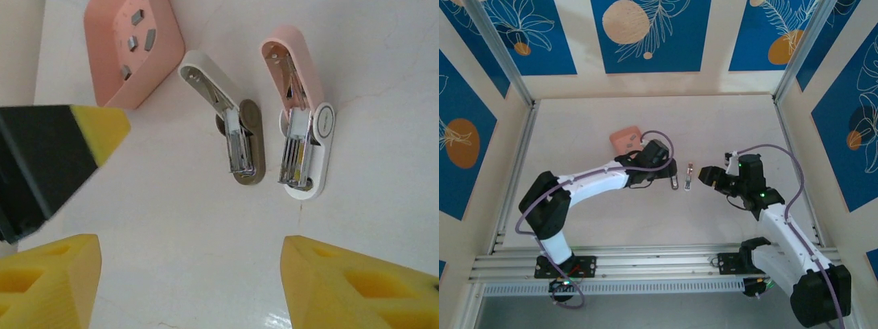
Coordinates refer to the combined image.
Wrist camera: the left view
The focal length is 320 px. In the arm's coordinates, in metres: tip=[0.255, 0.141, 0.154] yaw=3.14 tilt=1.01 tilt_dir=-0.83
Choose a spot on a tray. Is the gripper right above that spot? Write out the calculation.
Tray: at (164, 34)
Where the gripper would land: (365, 225)
Offset right in the image ≈ -0.156 m
Offset up in the image ≈ 0.178 m
Image right, in the arm's axes = (cos(yaw), sin(yaw)) = (cos(3.14), sin(3.14)) = (-1.000, 0.002)
Image up, in the arm's axes = (-sin(yaw), cos(yaw)) = (-0.002, -1.000)
Move = offset right × image right + offset up × image up = -0.156 × (-1.000, 0.002) + 0.178 × (-0.002, -1.000) = (0.156, -0.178) m
New position = tip + move = (0.255, 0.141) + (0.156, -0.178) = (0.411, -0.037) m
Distance to move = √(0.156² + (-0.178)²) = 0.237 m
Lined up (within 0.02 m)? 0.237 ≥ 0.02, so no
